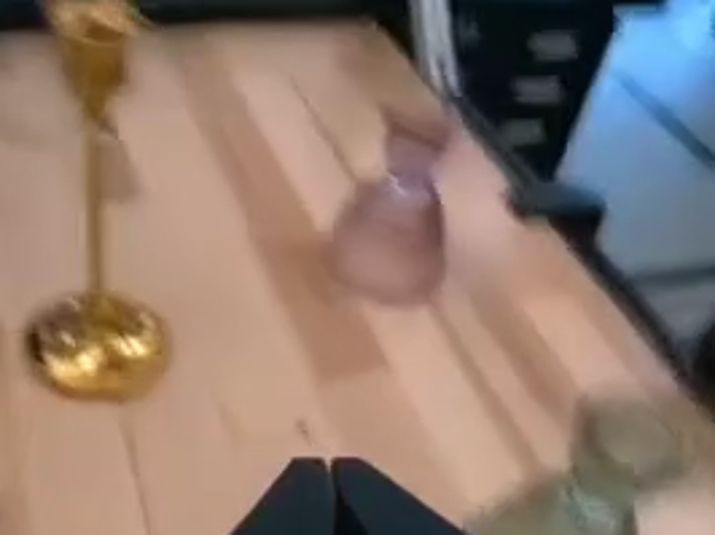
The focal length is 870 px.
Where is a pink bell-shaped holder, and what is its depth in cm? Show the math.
Location: (388, 235)
Edges: (384, 301), (395, 113)
Apparent span = √((395 − 384)² + (301 − 113)²) = 188 px
Physical span ≈ 9.7 cm
Distance from the camera = focal length × physical span / apparent span = 870 × 9.7 / 188 = 44.9 cm
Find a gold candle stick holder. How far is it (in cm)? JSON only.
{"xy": [95, 334], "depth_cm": 40.5}
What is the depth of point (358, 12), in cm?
70.2
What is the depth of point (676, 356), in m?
0.450
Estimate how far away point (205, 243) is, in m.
0.482
